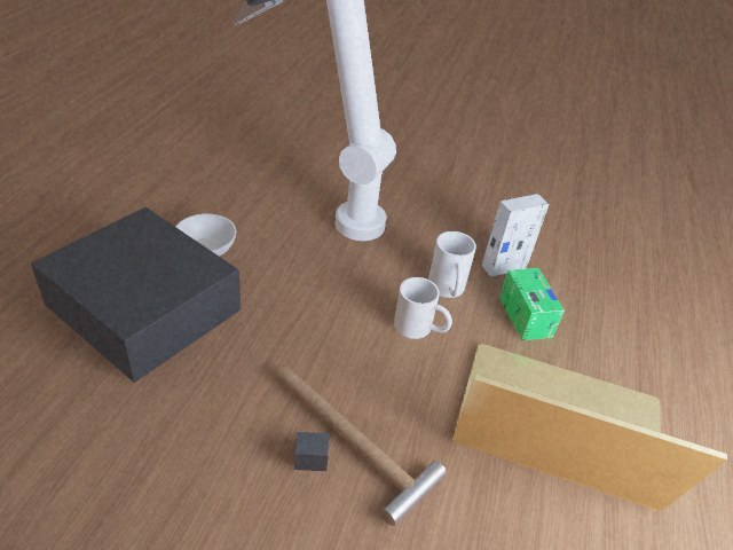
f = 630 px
Does the bowl at x=210, y=232 lie beyond 2 m of the camera?
1) Yes 2) No
-> 2)
whether the box at x=514, y=234 is farther from the viewer than the block at x=312, y=452
1) Yes 2) No
-> 1)
In this picture, how far from the camera is the point at x=304, y=134?
1) 1.609 m 2) 2.489 m 3) 3.850 m 4) 5.956 m
-> 1)
What's the z-distance of the point at x=95, y=331 from the camera?
1) 1.649 m 2) 0.591 m 3) 0.987 m
-> 3)
